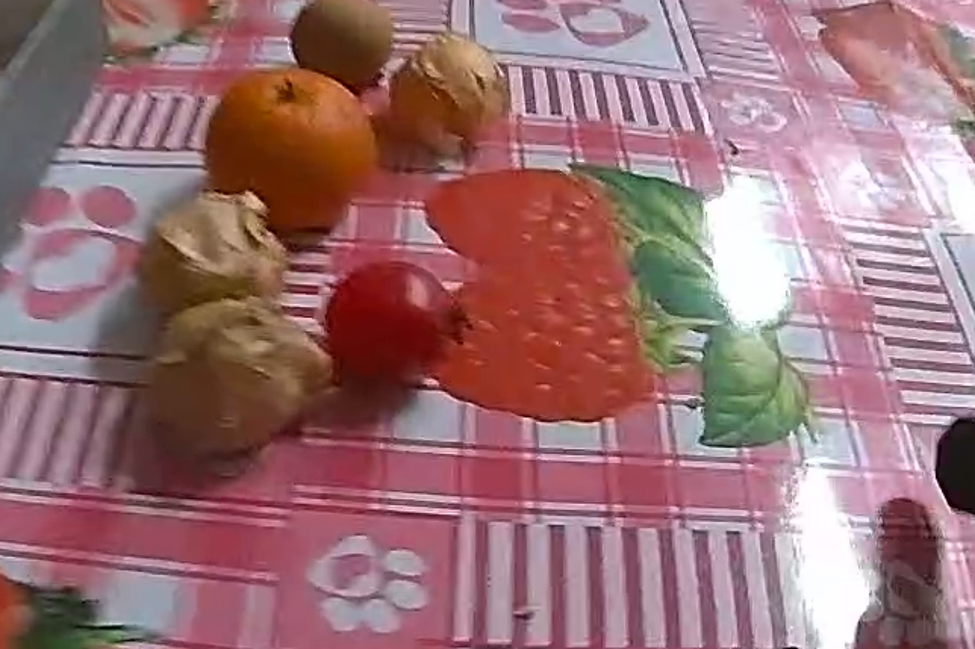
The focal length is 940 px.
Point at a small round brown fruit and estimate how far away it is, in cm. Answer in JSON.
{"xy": [345, 32], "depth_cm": 22.8}
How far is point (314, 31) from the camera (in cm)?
23.0
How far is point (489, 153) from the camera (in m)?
0.226
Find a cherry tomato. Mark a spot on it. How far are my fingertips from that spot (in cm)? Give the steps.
Where the fingertips would meet: at (349, 630), depth: about 13.1 cm
Cherry tomato: at (388, 318), depth: about 16.8 cm
Ahead = object depth - fingertip depth = 16.8 - 13.1 = 3.7 cm
Right of the fingertips: about 0.7 cm
Down from the fingertips: about -4.7 cm
Distance = sqrt(ahead^2 + right^2 + down^2) = sqrt(3.7^2 + 0.7^2 + (-4.7)^2) = 6.0 cm
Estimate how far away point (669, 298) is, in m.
0.195
